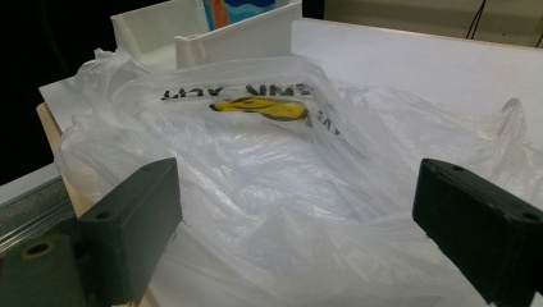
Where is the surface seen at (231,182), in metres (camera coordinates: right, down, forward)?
(-0.033, 0.024, 0.228)

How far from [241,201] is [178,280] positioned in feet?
0.224

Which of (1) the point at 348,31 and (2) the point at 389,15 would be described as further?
(2) the point at 389,15

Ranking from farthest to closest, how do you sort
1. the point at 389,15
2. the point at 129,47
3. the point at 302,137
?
the point at 389,15 > the point at 129,47 > the point at 302,137

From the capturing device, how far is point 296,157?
242 mm

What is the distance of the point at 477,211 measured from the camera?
6.7 centimetres

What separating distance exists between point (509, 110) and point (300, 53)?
29.1cm

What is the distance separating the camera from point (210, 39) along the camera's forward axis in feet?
1.055

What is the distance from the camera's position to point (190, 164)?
0.795 ft

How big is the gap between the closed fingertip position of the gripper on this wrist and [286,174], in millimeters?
119

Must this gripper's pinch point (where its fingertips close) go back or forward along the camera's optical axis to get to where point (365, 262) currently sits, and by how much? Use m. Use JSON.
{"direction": "forward", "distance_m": 0.049}

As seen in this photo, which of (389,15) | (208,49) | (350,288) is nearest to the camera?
(350,288)

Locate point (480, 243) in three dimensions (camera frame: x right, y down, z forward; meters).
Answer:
(0.051, 0.022, 0.067)

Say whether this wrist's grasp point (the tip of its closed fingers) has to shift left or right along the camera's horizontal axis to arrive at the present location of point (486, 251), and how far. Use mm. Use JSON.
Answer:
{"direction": "right", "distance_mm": 43}

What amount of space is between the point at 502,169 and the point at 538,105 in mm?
116

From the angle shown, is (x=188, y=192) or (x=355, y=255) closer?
(x=355, y=255)

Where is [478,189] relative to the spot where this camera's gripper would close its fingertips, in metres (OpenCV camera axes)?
(0.043, 0.003, -0.043)

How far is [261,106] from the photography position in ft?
0.898

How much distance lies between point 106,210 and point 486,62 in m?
0.442

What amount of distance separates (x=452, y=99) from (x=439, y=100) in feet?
0.043

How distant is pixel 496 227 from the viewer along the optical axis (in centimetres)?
6.2

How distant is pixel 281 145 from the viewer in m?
0.255

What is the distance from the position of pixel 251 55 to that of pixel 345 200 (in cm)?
25.4

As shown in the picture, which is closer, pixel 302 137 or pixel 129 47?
pixel 302 137

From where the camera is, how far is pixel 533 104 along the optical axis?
27.2cm

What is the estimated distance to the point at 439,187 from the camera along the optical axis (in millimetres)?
80

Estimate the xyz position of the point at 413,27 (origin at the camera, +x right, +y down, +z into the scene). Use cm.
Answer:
(72.8, -64.4, 141.7)
